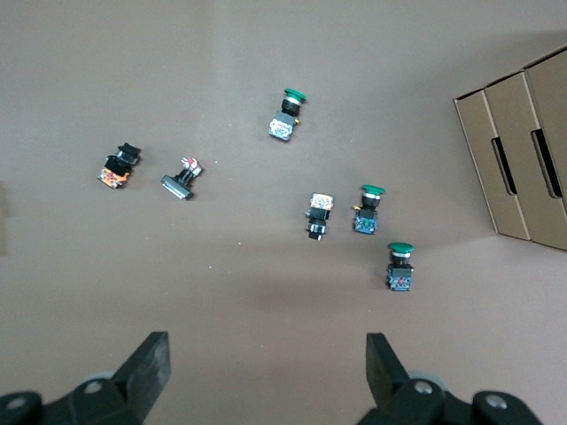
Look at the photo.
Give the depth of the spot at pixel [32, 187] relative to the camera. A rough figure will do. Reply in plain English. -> In this image, the depth of the spot at pixel [32, 187] is roughly 59 centimeters.
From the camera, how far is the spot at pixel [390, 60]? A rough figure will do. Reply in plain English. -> The camera depth at the spot at pixel [390, 60] is 55 centimeters.
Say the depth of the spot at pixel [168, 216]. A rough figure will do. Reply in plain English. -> In camera coordinates, the spot at pixel [168, 216] has a depth of 59 centimeters.
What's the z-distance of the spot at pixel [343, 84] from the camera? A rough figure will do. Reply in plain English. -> The distance from the camera to the spot at pixel [343, 84] is 56 centimeters.
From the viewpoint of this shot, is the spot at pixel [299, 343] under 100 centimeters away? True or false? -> True
